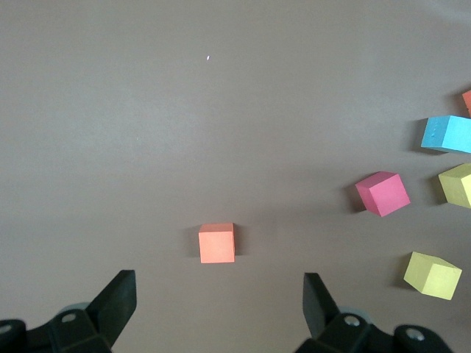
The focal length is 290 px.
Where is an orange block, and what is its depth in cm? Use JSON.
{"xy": [216, 235], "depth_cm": 52.4}
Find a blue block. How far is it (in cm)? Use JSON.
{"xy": [447, 134], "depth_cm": 50.5}
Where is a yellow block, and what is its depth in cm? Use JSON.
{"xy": [430, 275], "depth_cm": 53.6}
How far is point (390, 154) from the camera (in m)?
0.568
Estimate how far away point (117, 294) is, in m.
0.127
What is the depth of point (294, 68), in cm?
54.7
